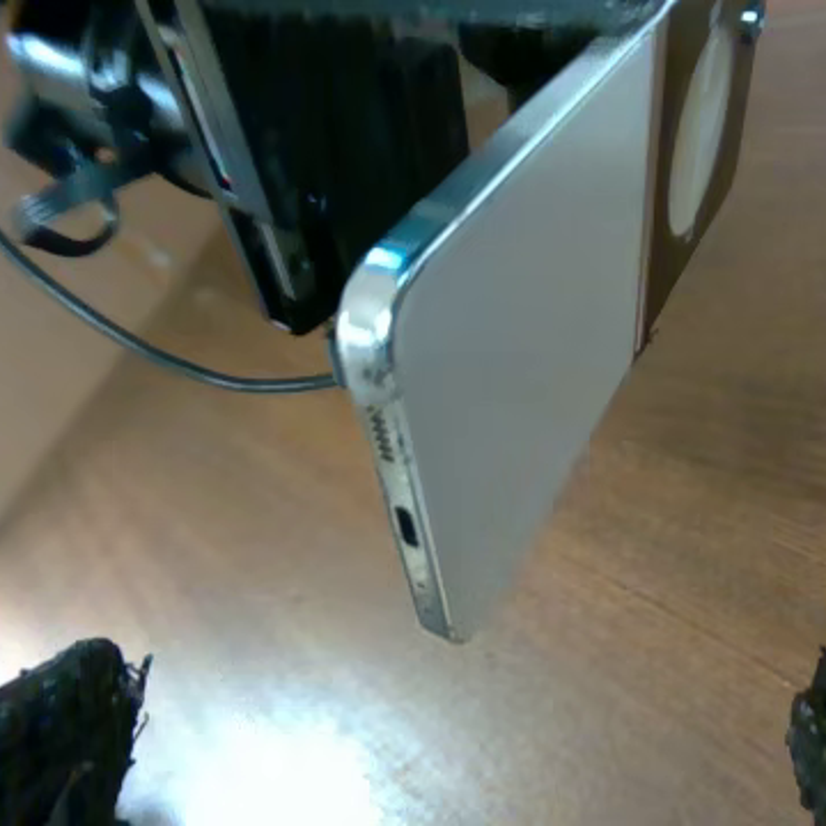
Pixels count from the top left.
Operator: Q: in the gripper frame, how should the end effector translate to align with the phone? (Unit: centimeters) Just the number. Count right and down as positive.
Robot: (0.5, -4.4)
